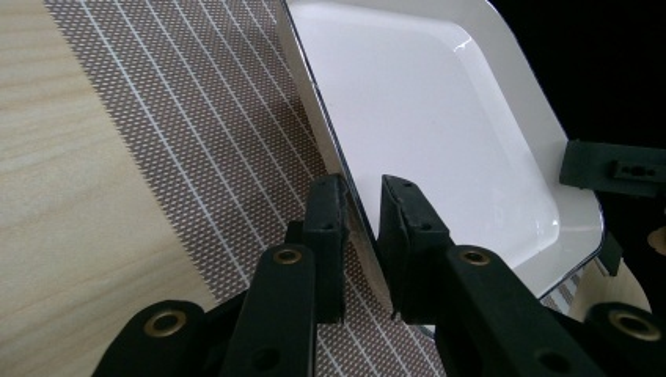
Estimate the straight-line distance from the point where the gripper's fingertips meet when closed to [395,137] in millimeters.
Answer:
58

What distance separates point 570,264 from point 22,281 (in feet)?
0.708

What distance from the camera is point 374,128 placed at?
0.153 meters

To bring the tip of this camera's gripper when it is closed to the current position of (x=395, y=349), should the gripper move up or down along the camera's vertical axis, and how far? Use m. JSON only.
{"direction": "down", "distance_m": 0.061}

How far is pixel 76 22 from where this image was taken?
13.2 cm

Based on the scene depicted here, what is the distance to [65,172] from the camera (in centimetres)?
11.0

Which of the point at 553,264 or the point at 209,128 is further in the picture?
the point at 553,264

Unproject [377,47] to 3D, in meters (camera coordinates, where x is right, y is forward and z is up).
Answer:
(0.023, 0.172, 0.071)

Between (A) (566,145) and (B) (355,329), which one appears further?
(A) (566,145)

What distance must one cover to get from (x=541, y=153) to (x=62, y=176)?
0.720 ft

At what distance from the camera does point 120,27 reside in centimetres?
14.1

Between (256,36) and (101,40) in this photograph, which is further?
(256,36)

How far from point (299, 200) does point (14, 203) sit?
0.094 m

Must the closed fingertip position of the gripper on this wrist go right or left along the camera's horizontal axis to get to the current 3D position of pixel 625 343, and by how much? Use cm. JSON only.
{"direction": "right", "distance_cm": 3.4}

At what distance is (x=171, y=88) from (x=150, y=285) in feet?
0.263

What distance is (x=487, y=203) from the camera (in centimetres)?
17.1

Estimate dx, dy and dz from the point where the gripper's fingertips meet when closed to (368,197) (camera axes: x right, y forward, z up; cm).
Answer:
(0.4, 2.1, 0.4)

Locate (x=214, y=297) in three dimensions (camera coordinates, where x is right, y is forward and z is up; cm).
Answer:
(-4.1, 11.7, -3.8)

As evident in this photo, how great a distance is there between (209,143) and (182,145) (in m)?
0.011

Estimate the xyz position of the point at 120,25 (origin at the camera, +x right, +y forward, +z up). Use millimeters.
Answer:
(-89, 141, 68)

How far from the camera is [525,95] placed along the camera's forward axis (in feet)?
0.624

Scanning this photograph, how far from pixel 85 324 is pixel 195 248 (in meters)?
0.037

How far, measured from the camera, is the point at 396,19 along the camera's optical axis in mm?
188

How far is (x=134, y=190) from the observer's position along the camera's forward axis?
0.118 meters

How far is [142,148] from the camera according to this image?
0.125 meters

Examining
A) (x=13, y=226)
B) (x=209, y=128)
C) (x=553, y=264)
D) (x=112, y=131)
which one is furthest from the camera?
(x=553, y=264)

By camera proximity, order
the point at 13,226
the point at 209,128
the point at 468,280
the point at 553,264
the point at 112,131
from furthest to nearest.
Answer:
the point at 553,264 → the point at 209,128 → the point at 112,131 → the point at 13,226 → the point at 468,280
